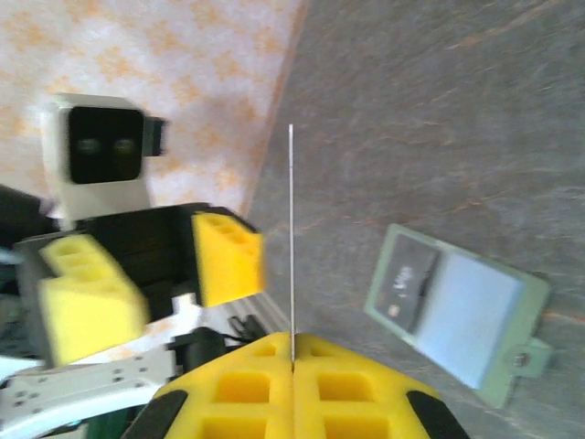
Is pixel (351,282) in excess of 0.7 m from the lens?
No
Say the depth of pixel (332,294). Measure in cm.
45.6
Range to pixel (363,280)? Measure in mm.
415
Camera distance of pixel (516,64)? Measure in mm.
304
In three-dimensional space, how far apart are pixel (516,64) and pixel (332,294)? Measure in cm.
31.1
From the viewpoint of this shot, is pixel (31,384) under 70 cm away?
Yes
